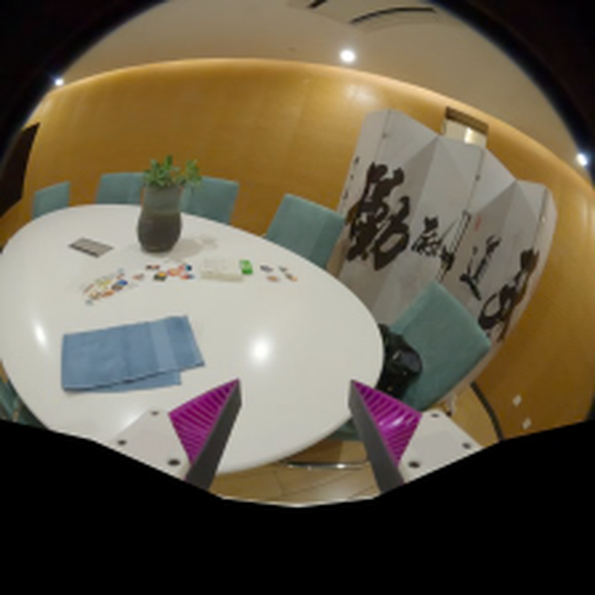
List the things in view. A table, chairs, a potted plant, a cloth, small colorful items, a black bag-like object, a folding screen, ceiling lights and gripper fingers.
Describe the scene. A white table with a potted plant, a folded blue cloth and some small colorful items stands in a room with a warm tan wall. Teal chairs surround it, and a folding screen with black calligraphy stands behind. Two gripper fingers with purple ridged inner surfaces reach in from the bottom.
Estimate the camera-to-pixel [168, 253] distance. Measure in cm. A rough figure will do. About 85 cm
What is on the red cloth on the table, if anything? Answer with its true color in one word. Blue
